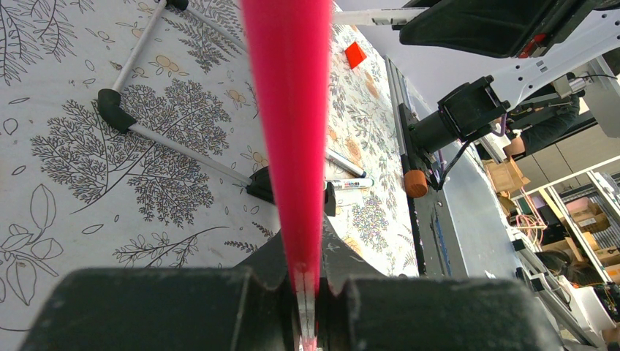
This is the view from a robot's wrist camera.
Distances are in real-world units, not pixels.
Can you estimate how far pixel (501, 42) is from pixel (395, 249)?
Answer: roughly 21.6 cm
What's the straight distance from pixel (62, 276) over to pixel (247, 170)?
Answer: roughly 12.8 cm
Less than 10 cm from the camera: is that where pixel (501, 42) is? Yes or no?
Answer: no
